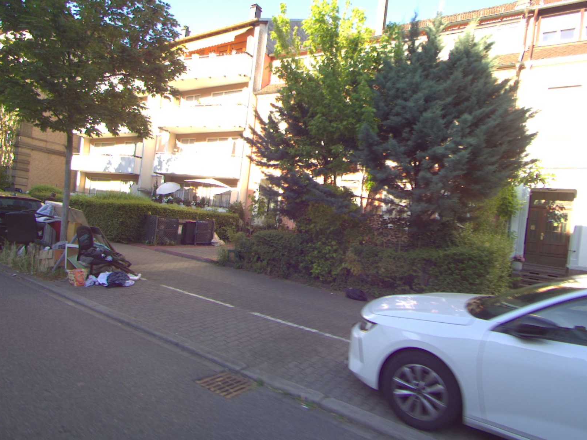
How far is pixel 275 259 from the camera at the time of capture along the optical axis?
391 inches

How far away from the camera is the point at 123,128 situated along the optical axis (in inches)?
367

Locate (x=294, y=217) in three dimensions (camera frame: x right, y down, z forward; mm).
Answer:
(17, -74, 10192)

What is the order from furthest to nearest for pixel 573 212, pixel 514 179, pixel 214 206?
1. pixel 214 206
2. pixel 573 212
3. pixel 514 179

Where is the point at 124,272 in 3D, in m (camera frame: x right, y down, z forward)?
(-3.48, 1.04, 7.51)

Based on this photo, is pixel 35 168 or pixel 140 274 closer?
pixel 140 274

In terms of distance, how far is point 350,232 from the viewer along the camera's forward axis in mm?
8870

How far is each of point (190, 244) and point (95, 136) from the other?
27.3 feet

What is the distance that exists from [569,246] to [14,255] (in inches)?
657

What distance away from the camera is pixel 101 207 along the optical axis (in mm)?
14418

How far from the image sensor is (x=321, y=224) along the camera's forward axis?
29.3 feet

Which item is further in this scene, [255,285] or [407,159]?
[255,285]

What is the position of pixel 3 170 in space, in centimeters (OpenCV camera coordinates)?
(-2308, -375, 2953)

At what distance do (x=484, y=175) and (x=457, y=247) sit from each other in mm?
1648

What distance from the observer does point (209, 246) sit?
1664 cm

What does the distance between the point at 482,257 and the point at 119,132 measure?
8.51 m

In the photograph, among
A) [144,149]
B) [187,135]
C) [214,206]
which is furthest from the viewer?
[144,149]

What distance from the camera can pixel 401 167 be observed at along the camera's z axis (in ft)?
23.4

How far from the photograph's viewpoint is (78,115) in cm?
751

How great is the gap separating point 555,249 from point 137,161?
2411 cm

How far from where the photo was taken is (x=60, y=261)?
23.9ft

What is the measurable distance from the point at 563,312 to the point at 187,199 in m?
22.8

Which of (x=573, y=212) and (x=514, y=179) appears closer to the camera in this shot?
(x=514, y=179)
